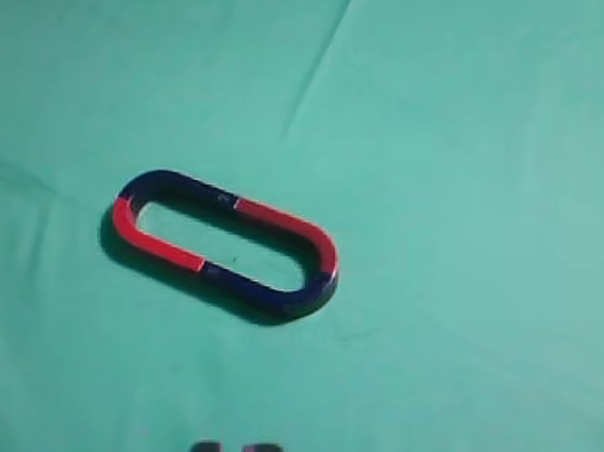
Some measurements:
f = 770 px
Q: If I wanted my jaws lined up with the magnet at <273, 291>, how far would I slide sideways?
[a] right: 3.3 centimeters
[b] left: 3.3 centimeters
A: a
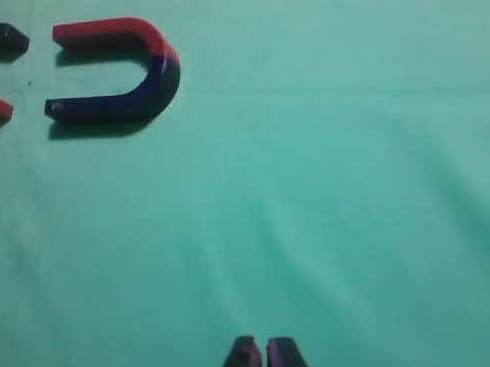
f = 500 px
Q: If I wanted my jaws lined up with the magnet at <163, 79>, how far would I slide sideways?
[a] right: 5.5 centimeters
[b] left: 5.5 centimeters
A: b
